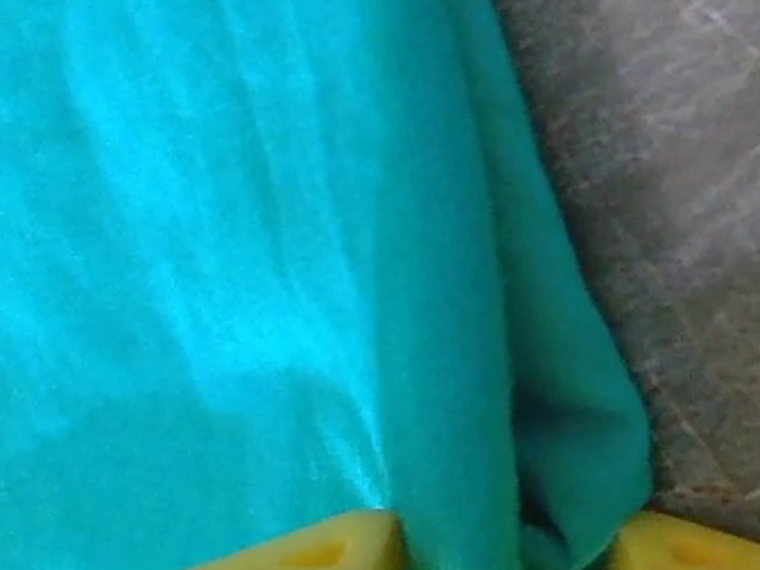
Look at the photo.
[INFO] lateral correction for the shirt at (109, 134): Left
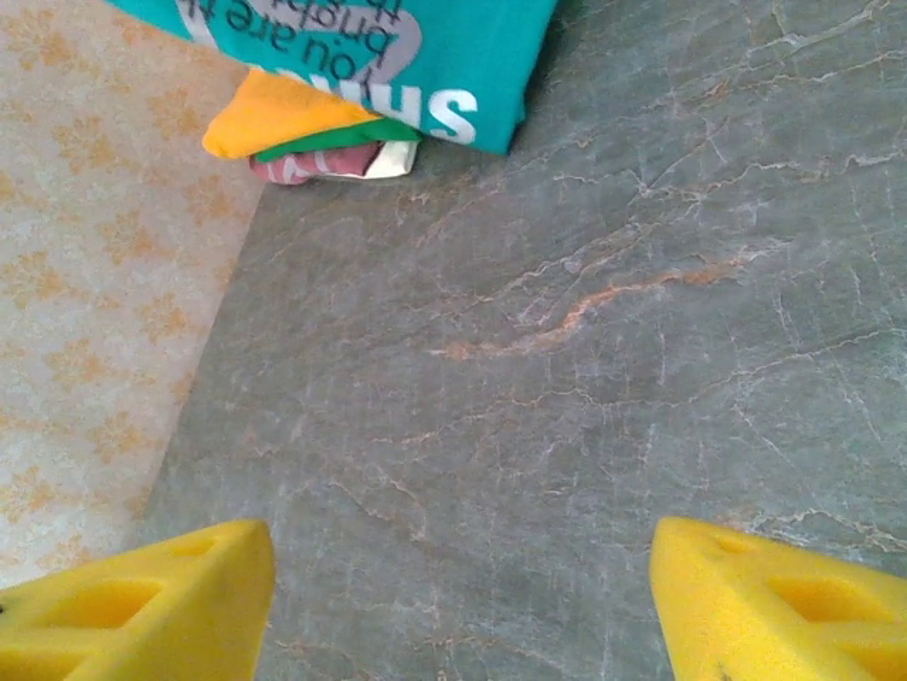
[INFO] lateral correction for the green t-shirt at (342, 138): Left
